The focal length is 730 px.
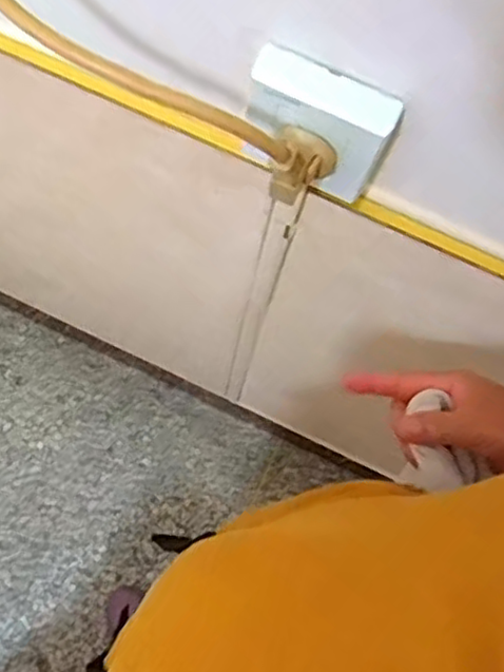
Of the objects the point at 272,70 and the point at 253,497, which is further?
the point at 253,497

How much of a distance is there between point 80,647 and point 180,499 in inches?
12.23

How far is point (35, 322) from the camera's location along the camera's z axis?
1425 millimetres

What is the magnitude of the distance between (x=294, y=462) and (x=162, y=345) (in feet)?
1.279

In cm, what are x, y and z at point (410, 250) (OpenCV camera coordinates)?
(11.3, -6.1, 52.6)

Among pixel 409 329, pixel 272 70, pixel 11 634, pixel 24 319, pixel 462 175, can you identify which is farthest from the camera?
pixel 24 319

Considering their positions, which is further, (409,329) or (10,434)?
(10,434)

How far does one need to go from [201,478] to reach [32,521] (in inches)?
12.70

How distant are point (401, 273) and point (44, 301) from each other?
838mm

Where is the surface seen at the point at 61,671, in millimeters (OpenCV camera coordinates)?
(-336, 592, 1266)

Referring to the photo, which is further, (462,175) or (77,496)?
(77,496)

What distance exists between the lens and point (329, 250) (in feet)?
1.928

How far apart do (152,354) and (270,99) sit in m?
0.858

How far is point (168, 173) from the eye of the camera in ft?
1.930

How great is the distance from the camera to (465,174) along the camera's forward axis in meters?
0.460

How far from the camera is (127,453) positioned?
4.481ft

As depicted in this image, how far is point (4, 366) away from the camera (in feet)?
4.574

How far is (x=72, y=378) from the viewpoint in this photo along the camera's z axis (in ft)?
4.604

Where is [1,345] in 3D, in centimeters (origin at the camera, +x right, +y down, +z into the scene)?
(-49.1, 1.9, 140.3)

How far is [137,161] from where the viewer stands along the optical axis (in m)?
0.594

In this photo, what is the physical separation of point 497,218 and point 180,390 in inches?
38.93

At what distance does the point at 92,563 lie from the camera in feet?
4.313

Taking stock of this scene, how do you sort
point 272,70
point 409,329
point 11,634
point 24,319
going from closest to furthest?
point 272,70, point 409,329, point 11,634, point 24,319
